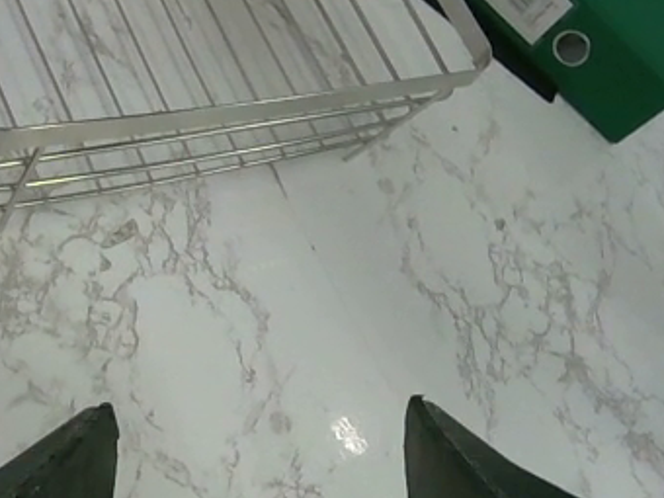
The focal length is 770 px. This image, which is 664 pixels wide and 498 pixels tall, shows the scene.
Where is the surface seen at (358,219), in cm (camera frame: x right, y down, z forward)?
(1.6, -1.8, 50.6)

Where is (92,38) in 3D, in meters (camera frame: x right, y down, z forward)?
(-0.147, -0.129, 0.471)

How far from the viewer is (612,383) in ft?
1.803

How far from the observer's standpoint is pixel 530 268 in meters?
0.564

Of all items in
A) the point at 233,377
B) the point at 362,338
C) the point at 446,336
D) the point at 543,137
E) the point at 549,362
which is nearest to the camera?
the point at 233,377

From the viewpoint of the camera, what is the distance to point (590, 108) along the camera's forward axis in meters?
0.672

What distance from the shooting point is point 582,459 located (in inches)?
19.79

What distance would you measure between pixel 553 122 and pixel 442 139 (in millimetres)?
131

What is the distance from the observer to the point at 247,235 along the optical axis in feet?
1.500

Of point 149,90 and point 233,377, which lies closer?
point 233,377

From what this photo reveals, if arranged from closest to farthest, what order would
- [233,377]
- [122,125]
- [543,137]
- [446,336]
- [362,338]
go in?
[122,125]
[233,377]
[362,338]
[446,336]
[543,137]

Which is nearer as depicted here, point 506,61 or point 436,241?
point 436,241

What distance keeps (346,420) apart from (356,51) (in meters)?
0.287

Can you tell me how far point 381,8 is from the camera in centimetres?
62.3

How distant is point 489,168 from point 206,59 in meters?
0.226

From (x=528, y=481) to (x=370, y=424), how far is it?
0.344 metres

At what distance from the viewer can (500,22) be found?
667mm

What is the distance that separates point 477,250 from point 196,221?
20.7cm

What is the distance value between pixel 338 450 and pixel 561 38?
15.97 inches

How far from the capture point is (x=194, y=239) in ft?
1.436

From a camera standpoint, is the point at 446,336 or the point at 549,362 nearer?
the point at 446,336

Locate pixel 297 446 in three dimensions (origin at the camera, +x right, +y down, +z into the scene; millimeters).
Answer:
(-19, 107, 407)

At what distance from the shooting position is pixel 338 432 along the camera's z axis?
1.389 feet
